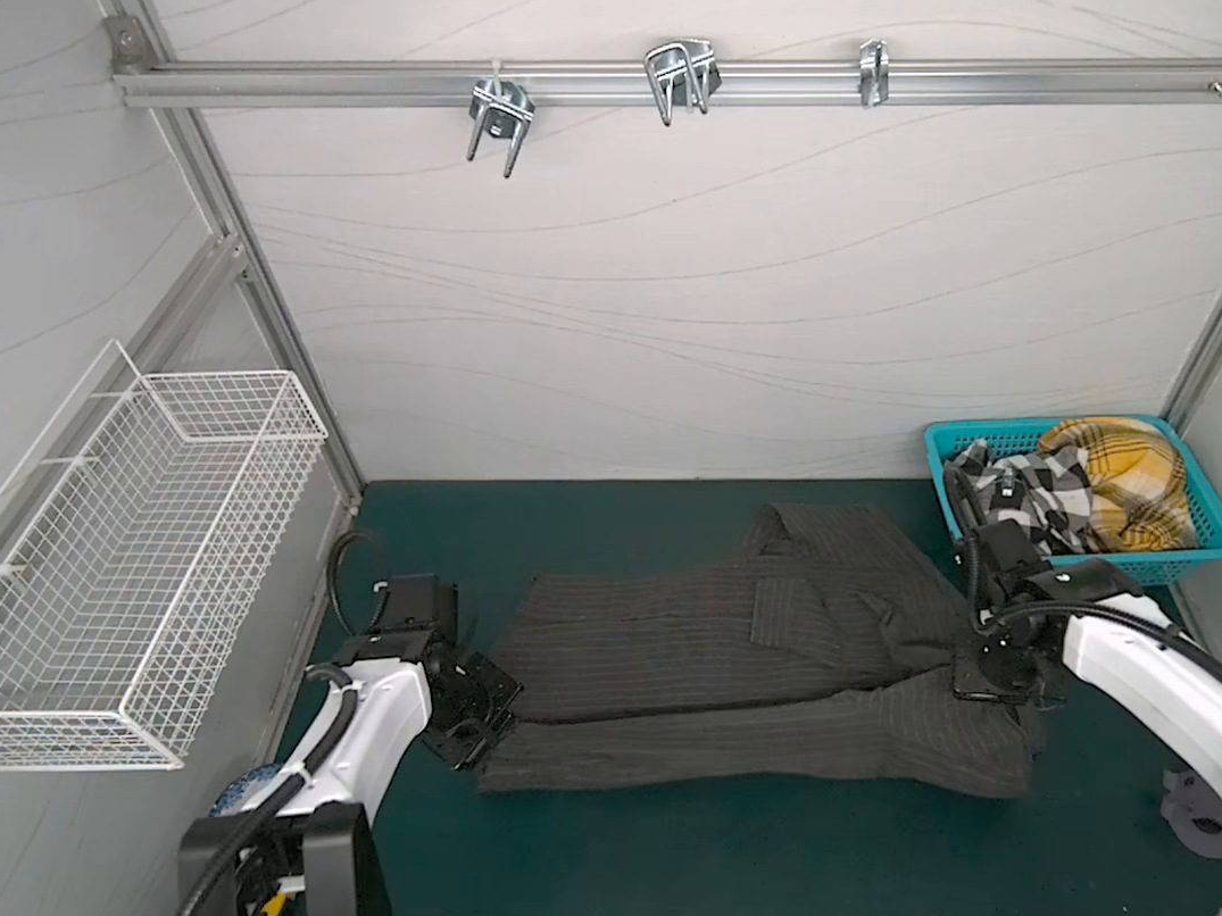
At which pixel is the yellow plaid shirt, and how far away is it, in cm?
(1140, 500), 110.1 cm
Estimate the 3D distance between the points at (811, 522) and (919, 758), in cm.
38.5
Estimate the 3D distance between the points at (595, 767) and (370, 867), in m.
0.45
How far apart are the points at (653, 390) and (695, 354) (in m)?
0.08
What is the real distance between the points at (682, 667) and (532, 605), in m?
0.22
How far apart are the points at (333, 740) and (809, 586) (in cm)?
67.2
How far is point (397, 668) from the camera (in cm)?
61.3
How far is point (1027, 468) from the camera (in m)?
1.13
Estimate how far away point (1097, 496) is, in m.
1.11
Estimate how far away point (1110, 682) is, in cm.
58.2
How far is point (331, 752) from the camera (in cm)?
51.4
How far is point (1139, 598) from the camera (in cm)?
60.9
